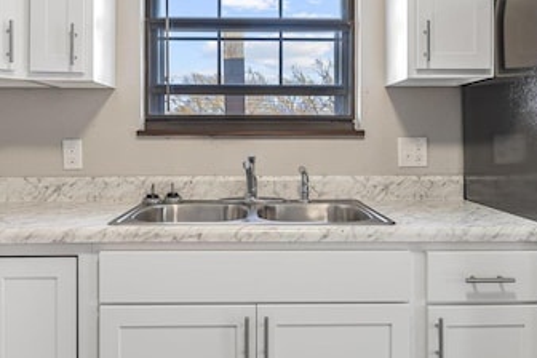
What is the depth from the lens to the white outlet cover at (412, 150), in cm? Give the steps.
Opposite edges: (397, 152), (428, 152)
Real span parallel to the image plane ~ 13.0 cm
Span in the image = 428 - 397 = 31 px
Focal length ~ 530 px
Distance = focal length * real span / span in the image = 530 * 13.0 / 31 = 222.3 cm
